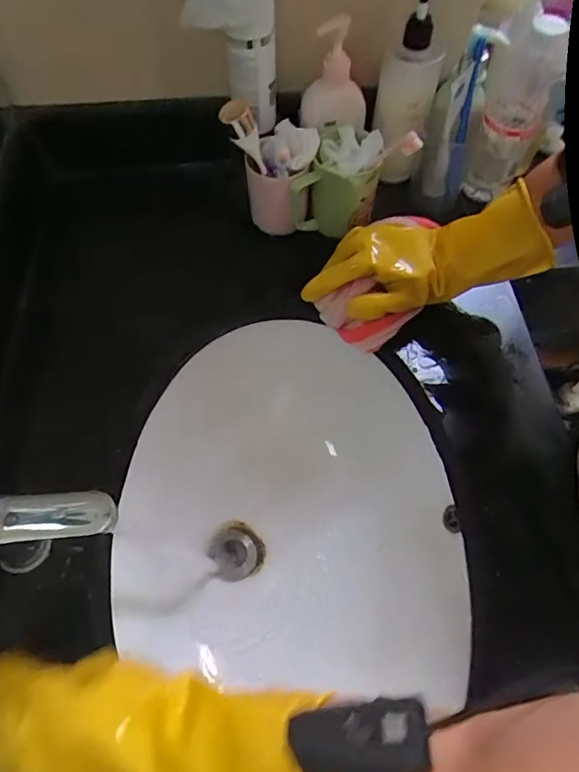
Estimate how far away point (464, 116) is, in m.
0.581
